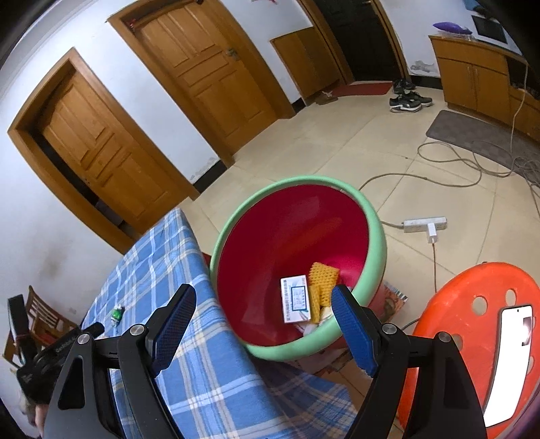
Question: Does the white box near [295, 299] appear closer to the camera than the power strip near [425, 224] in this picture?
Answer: yes

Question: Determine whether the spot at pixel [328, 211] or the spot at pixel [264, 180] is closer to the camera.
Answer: the spot at pixel [328, 211]

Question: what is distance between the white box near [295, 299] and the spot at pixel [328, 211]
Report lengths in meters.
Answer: 0.17 metres

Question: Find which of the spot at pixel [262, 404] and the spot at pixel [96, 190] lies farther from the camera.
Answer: the spot at pixel [96, 190]

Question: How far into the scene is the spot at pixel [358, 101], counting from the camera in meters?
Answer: 1.56 metres

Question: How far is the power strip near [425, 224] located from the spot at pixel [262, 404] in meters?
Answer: 0.78 metres

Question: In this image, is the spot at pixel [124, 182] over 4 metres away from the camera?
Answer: no

